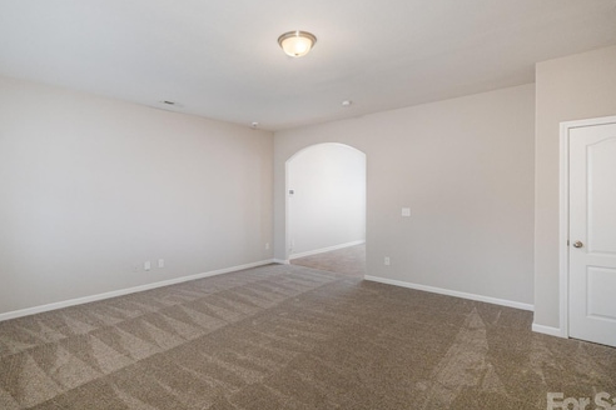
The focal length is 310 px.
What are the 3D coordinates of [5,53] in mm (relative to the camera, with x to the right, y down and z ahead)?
(-3044, -1528, 2735)

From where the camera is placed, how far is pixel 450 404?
2.36m

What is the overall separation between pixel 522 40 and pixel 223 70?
117 inches

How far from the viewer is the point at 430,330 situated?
3.63 metres

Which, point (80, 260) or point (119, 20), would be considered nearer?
point (119, 20)

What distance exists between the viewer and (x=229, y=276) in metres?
5.63

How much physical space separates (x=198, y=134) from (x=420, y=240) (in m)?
4.24

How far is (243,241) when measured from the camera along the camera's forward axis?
6.38 metres

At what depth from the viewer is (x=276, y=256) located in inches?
278

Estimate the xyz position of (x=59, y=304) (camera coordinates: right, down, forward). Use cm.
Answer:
(-332, 132, 376)

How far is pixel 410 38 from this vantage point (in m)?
2.89

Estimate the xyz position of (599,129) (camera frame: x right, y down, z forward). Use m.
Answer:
(2.87, -0.76, 3.42)

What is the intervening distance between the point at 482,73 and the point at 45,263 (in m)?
5.89

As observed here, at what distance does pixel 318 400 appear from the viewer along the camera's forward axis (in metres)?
2.29

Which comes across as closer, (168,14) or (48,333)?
(168,14)

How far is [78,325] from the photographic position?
3292mm

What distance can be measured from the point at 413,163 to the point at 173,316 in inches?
168

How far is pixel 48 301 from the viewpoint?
367 cm

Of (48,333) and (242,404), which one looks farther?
(48,333)

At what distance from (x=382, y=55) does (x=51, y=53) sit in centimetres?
334

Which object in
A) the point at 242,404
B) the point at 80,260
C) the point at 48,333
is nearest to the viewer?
the point at 242,404

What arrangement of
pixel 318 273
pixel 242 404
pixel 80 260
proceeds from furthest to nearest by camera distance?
pixel 318 273 → pixel 80 260 → pixel 242 404

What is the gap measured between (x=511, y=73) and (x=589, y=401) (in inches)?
131
